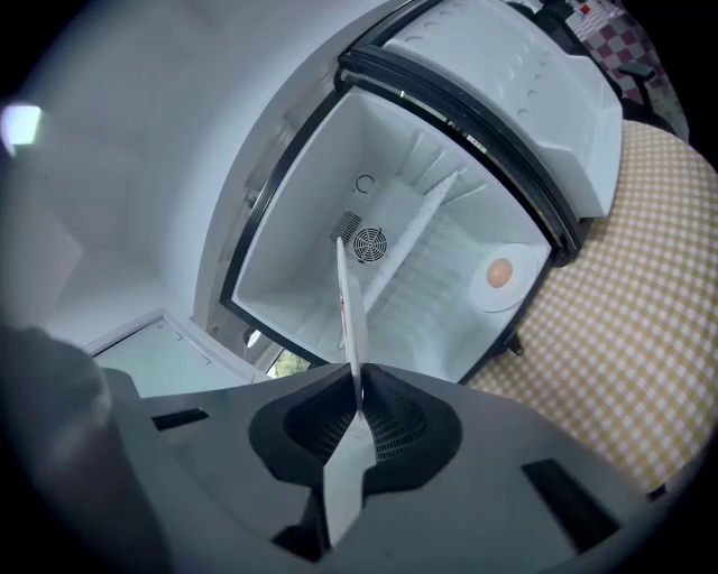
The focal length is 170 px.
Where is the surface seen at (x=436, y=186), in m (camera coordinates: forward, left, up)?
(0.289, -0.147, 0.197)

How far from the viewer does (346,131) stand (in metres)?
0.211

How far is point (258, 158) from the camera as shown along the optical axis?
3.362ft

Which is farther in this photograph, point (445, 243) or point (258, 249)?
point (445, 243)

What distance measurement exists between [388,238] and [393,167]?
16.5 centimetres

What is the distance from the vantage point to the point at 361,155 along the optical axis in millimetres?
313

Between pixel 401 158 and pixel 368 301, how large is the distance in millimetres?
279

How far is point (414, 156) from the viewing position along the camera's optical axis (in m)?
0.246

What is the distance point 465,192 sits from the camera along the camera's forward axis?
254 mm

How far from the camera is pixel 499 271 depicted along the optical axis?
0.278m

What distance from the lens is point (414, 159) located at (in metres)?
0.256

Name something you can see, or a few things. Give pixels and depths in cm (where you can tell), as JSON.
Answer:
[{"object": "egg-like food", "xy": [500, 276], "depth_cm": 27.4}, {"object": "fridge", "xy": [303, 213], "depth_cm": 28.4}, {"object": "plate", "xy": [347, 303]}]

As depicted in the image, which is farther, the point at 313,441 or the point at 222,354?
the point at 222,354

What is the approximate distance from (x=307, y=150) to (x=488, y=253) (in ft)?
1.409

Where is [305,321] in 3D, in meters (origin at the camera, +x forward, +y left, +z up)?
(0.306, 0.107, -0.066)

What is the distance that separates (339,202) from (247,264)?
0.855 ft

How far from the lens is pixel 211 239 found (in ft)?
3.527

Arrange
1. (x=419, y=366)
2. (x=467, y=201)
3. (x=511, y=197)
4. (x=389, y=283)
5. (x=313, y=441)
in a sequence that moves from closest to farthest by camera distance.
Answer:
(x=313, y=441) → (x=511, y=197) → (x=467, y=201) → (x=419, y=366) → (x=389, y=283)
